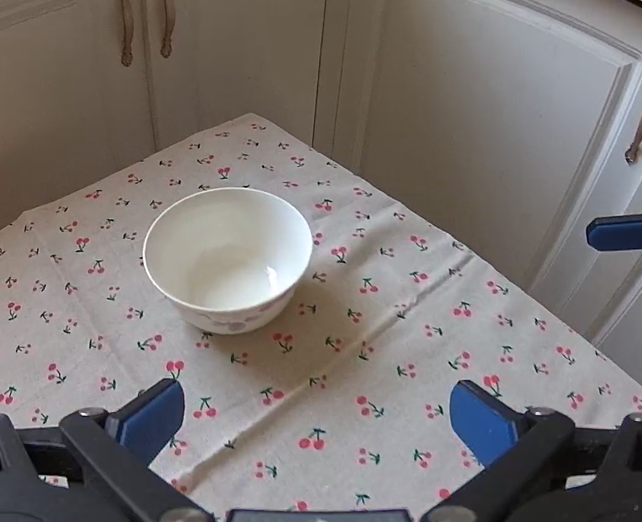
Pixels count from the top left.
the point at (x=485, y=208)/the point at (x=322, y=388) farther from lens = The point at (x=485, y=208)
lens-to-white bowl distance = 336 millimetres
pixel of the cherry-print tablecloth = (x=16, y=344)
